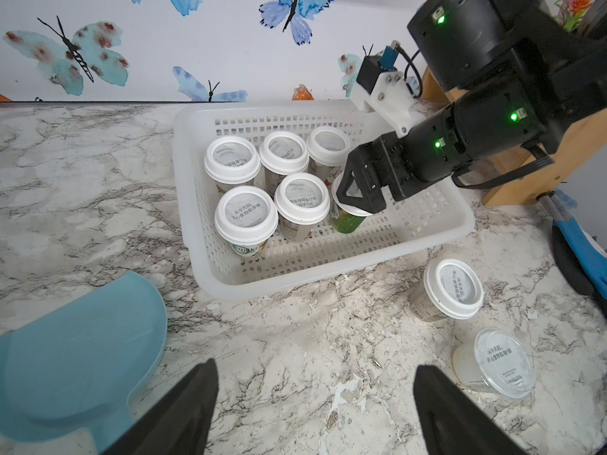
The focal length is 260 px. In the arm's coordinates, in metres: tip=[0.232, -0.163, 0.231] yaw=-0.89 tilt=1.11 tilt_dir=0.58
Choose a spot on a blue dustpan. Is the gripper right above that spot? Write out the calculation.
Blue dustpan: pixel (77, 355)
Spot straight below the gripper: (271, 412)
Offset right in the picture ~ -0.203 m
Offset up in the picture ~ 0.043 m
Picture right, in the arm's axes = (cos(yaw), sin(yaw)) = (cos(-0.89), sin(-0.89)) = (0.629, -0.777)
Picture up, in the arm's axes = (-sin(yaw), cos(yaw)) = (0.777, 0.629)
Move = offset right * picture right + offset up * picture up = -0.203 * (0.629, -0.777) + 0.043 * (0.777, 0.629) = (-0.094, 0.185) m
Target = tip + move = (0.232, -0.163) + (-0.094, 0.185) = (0.138, 0.022) m
Length of the move = sqrt((-0.094)**2 + 0.185**2) = 0.208 m
Lined up (within 0.02 m)? 0.208 >= 0.02, so no
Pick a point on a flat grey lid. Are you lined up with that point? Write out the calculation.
Flat grey lid: pixel (503, 362)
Spot straight below the gripper: (271, 412)
Offset right in the picture ~ 0.259 m
Offset up in the picture ~ 0.045 m
Picture right, in the arm's axes = (cos(yaw), sin(yaw)) = (cos(-0.89), sin(-0.89)) = (0.629, -0.777)
Picture up, in the arm's axes = (-sin(yaw), cos(yaw)) = (0.777, 0.629)
Move = offset right * picture right + offset up * picture up = 0.259 * (0.629, -0.777) + 0.045 * (0.777, 0.629) = (0.198, -0.173) m
Target = tip + move = (0.232, -0.163) + (0.198, -0.173) = (0.430, -0.336) m
Length of the move = sqrt(0.198**2 + (-0.173)**2) = 0.263 m
Lined up (within 0.02 m)? 0.263 >= 0.02, so no
